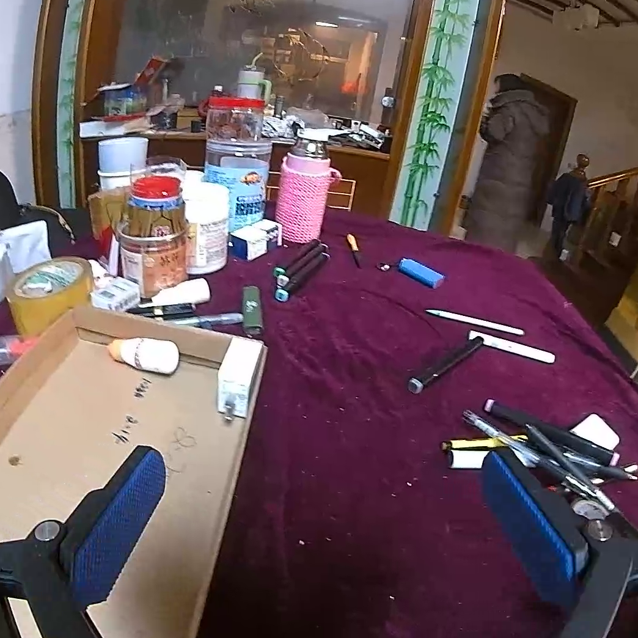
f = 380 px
- With the gripper opened to 0.048 meters, will the charger fit between the fingers? Write 1 for yes and 0 for no.
- 1
- I'm curious how long the charger is. I need it in m. Roughly is fine.
- approx. 0.07 meters
- Q: distance between the small bottle at [145, 355] and the charger at [236, 378] in m? Roughly is fine.
- approx. 0.10 meters
